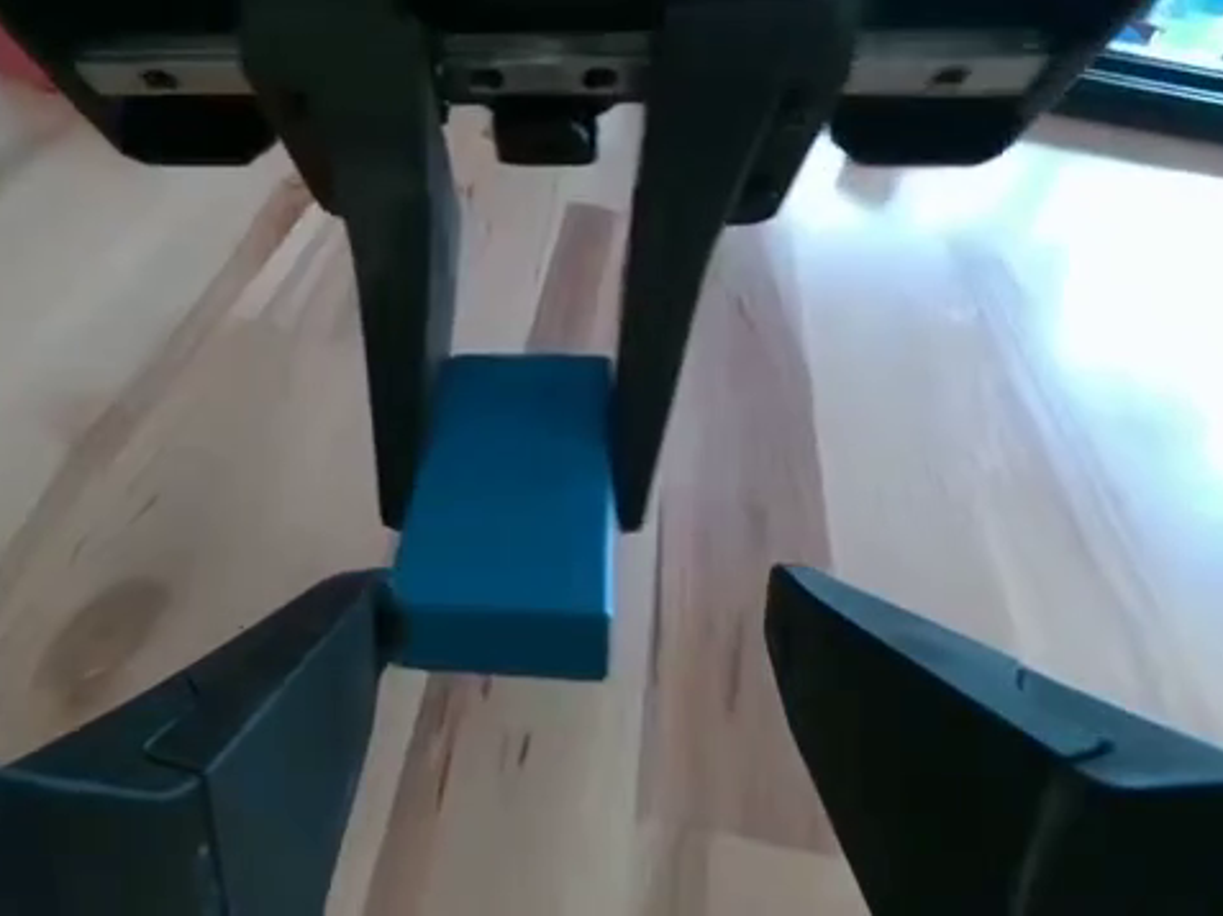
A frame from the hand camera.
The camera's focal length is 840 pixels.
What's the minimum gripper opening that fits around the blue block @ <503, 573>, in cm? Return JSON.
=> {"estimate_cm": 2.8}
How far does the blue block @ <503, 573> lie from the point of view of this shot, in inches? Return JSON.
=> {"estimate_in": 4.3}
